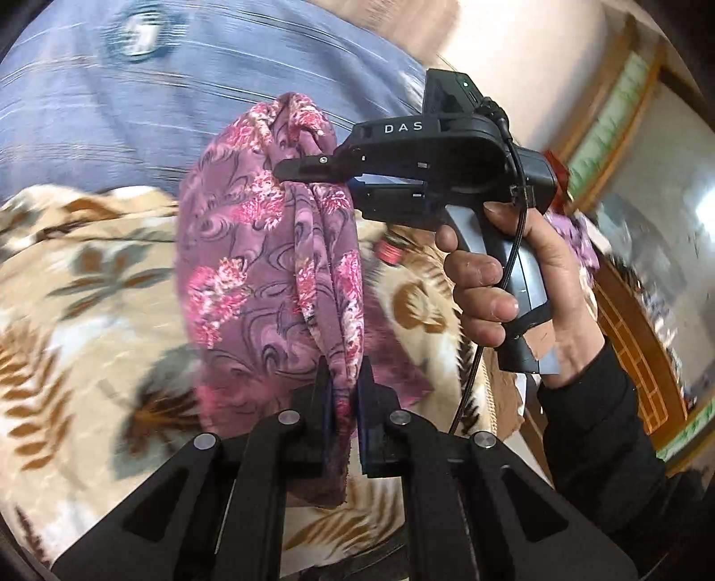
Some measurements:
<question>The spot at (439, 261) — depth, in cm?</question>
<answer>56.4 centimeters</answer>
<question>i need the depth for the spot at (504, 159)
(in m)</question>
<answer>0.092 meters</answer>
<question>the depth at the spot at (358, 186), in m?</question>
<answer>0.163 meters</answer>
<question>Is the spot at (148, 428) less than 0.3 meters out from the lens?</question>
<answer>Yes</answer>
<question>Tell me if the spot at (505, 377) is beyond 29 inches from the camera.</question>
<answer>No</answer>
